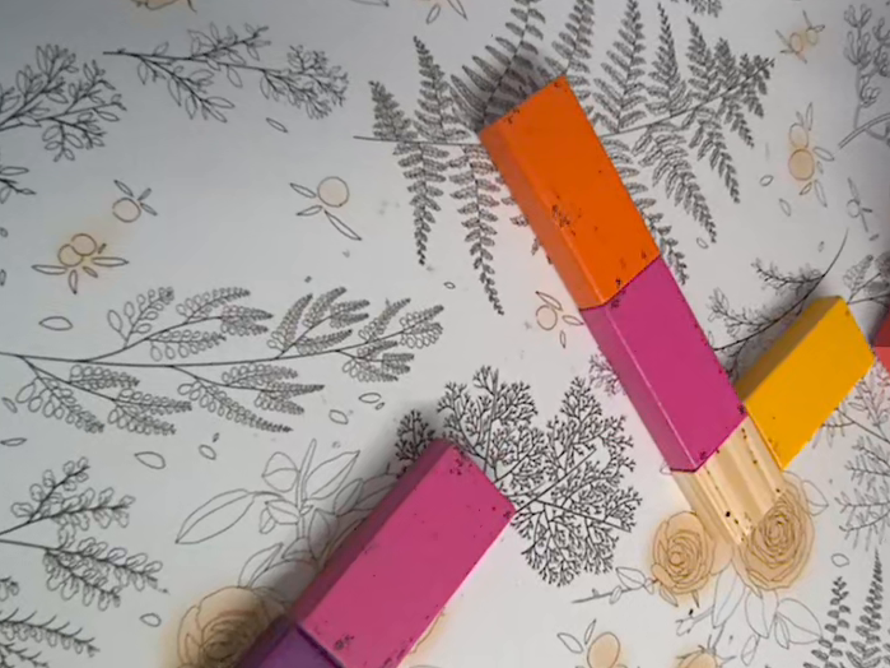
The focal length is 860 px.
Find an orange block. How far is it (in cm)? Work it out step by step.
Location: (548, 151)
Edges: (520, 105), (625, 286)
Span in the image = sqrt((625 - 520)^2 + (286 - 105)^2) = 209 px
Actual span: about 6.0 cm
Depth = focal length * actual span / span in the image = 860 * 6.0 / 209 = 24.7 cm
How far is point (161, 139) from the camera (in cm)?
21.7
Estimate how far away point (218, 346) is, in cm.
22.3
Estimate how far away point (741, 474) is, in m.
0.290
